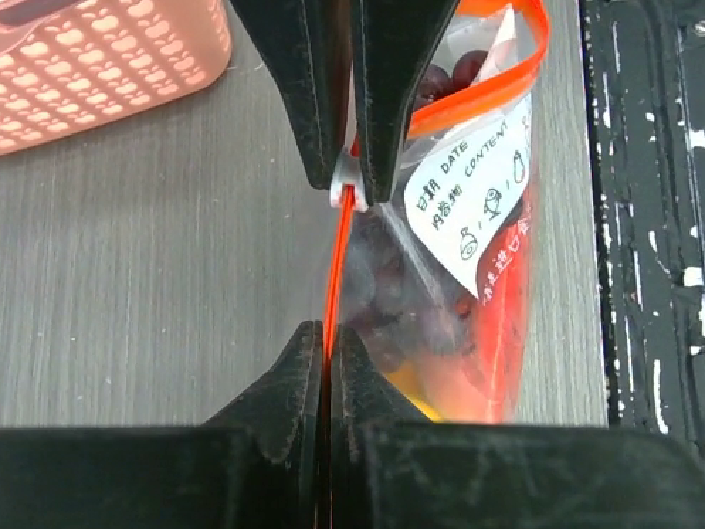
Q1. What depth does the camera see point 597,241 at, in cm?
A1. Approximately 38.4cm.

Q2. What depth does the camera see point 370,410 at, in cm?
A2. Approximately 8.8cm.

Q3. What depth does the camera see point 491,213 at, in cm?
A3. Approximately 21.3cm.

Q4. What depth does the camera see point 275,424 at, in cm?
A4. Approximately 8.2cm.

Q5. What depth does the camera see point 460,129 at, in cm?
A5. Approximately 18.4cm.

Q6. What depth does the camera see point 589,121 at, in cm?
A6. Approximately 40.0cm.

